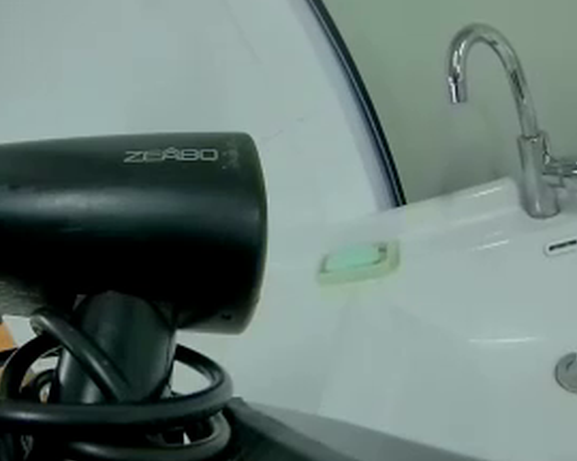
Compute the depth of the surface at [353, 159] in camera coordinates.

22.7 inches.

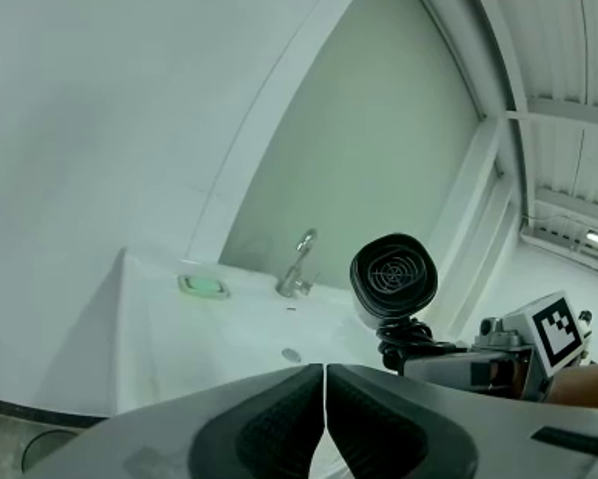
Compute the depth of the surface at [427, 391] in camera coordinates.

2.7 inches.

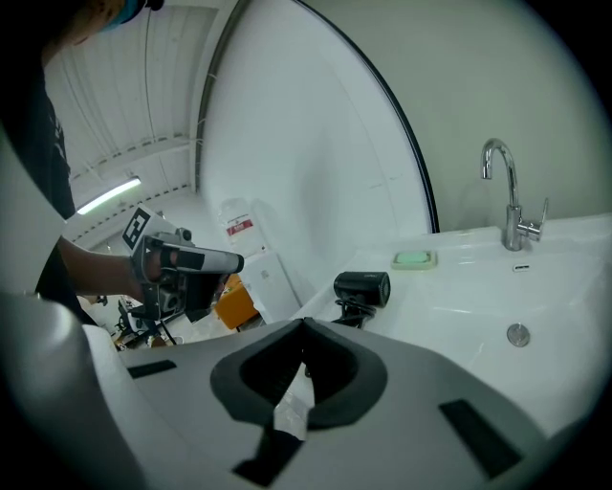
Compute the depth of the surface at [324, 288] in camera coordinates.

15.5 inches.

